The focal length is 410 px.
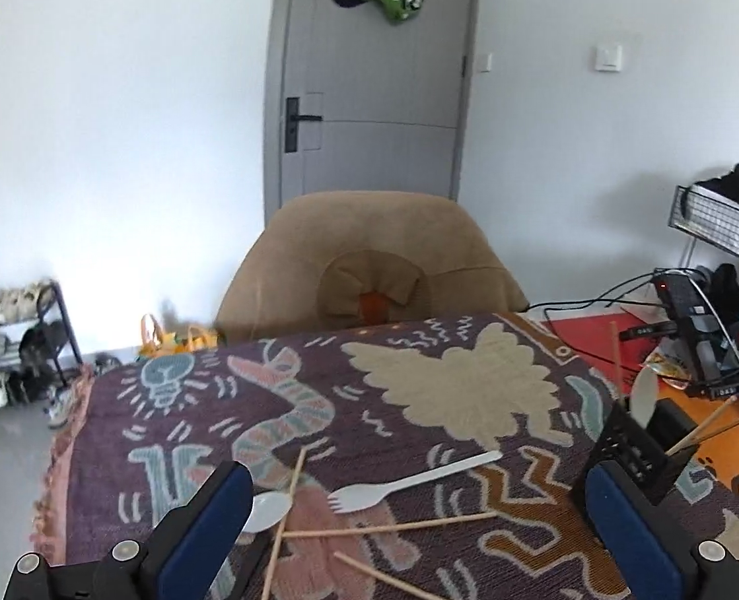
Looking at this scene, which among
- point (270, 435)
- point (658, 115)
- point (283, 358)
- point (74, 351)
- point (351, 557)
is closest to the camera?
point (351, 557)

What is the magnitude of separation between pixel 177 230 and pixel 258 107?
60.1 centimetres

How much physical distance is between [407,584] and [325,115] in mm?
1650

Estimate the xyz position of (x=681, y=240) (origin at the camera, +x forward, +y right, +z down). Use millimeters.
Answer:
(773, 748, -171)

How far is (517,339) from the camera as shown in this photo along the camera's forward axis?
1.951 feet

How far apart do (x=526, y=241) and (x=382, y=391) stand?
1132 mm

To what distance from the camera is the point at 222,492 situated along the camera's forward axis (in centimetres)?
8.9

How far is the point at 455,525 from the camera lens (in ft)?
1.01

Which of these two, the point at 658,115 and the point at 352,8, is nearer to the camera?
the point at 658,115

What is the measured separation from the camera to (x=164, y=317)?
1717 mm

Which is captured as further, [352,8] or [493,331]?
[352,8]

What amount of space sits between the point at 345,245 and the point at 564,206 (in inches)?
32.09

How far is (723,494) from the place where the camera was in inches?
11.08

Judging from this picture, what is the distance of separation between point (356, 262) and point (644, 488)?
0.62 m

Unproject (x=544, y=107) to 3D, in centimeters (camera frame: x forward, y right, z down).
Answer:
(120.2, 57.7, -68.7)

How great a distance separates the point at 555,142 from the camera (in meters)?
1.18

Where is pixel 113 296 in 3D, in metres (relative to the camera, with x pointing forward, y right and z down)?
(1.592, -1.169, -0.051)

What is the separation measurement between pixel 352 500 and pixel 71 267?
178.4 cm

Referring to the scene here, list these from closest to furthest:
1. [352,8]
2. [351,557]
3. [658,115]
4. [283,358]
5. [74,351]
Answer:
[351,557] < [283,358] < [658,115] < [352,8] < [74,351]

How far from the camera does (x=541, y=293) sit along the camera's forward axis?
1341 mm

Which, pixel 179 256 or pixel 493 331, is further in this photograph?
pixel 179 256

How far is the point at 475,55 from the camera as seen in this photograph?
1.56m

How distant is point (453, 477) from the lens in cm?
35.7
